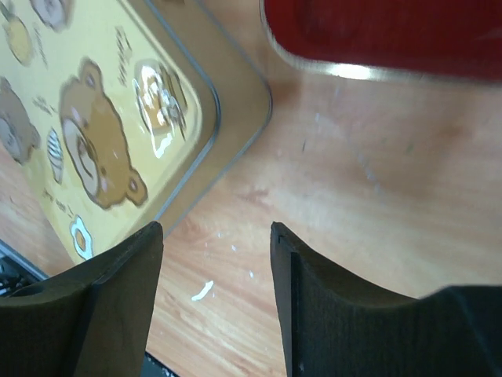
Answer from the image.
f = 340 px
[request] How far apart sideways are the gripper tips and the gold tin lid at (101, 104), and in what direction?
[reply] left: 6.3 centimeters
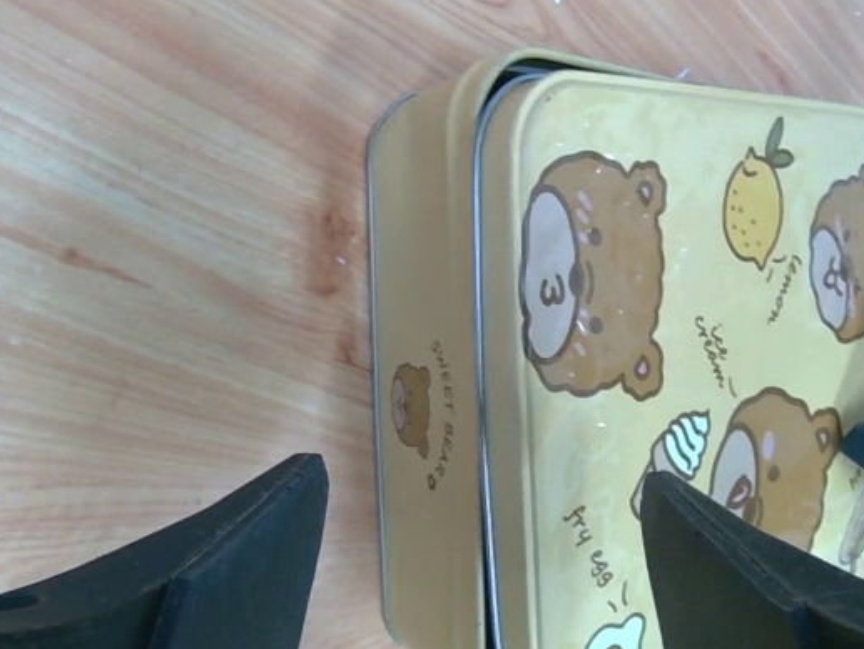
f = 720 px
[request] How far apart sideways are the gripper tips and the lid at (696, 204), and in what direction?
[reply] right: 5.6 centimeters
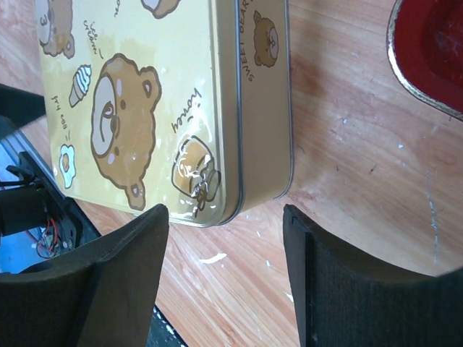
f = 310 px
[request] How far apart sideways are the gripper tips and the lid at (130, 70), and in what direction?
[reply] left: 5.3 centimeters
